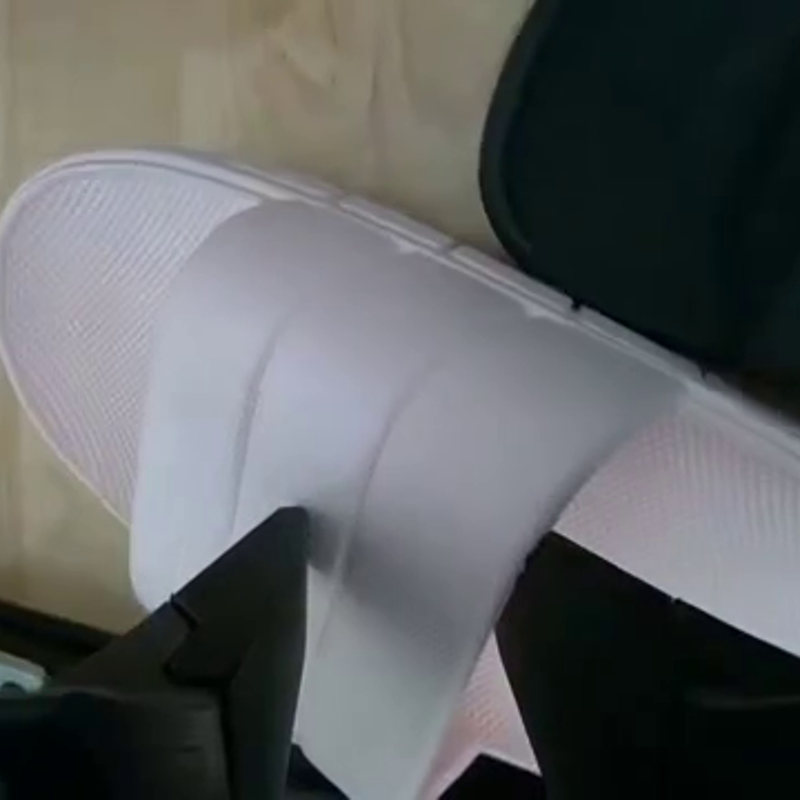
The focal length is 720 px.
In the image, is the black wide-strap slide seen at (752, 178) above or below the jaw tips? above
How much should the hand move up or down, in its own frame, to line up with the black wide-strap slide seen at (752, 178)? up: 5.1 centimeters
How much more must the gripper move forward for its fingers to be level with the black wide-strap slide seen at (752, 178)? 2.8 centimeters
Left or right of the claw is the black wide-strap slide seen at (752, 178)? right
